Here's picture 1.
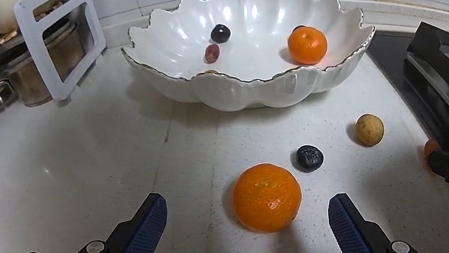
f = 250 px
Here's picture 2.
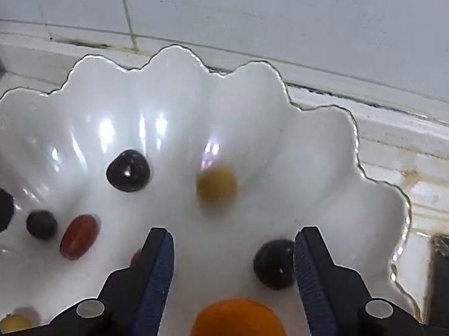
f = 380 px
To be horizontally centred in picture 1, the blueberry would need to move left.
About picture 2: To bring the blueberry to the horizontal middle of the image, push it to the right.
